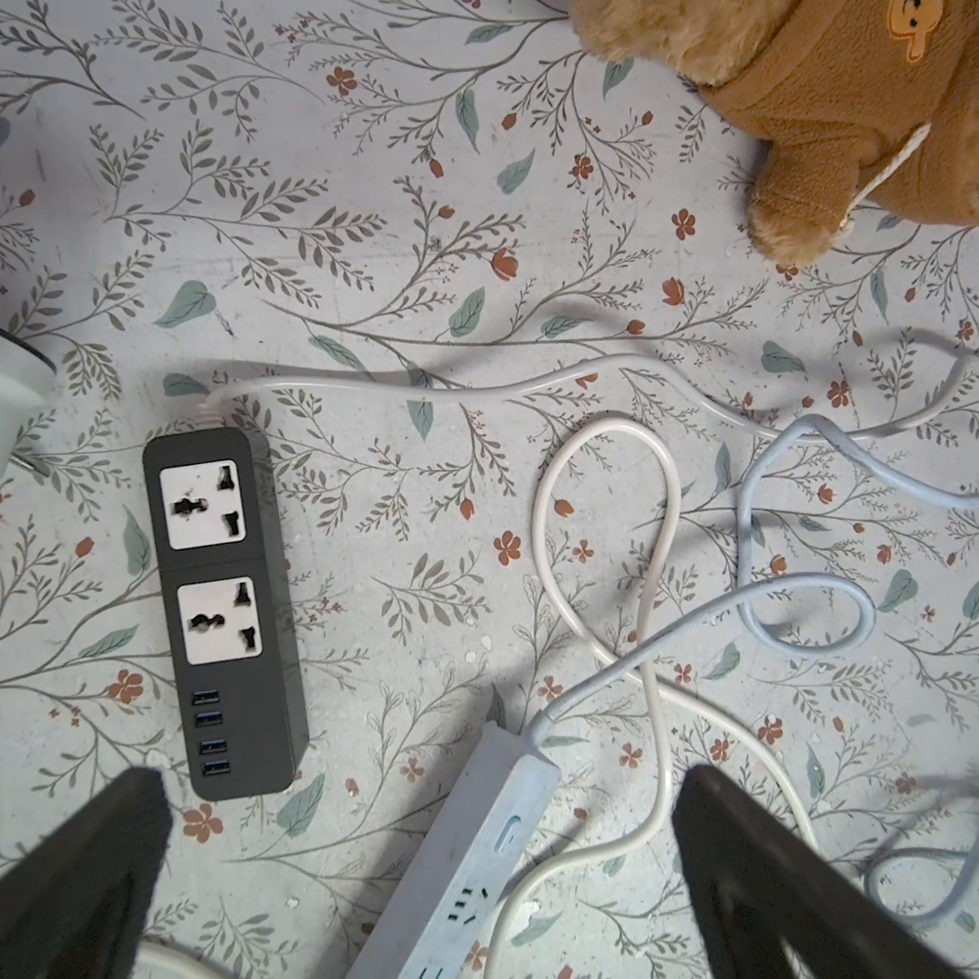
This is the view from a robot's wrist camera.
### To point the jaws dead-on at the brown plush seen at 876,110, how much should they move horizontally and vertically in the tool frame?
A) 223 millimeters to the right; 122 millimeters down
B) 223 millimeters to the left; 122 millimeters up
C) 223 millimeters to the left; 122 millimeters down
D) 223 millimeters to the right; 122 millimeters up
D)

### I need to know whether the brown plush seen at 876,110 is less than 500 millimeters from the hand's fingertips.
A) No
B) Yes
B)

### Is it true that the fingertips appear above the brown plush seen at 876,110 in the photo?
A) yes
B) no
B)

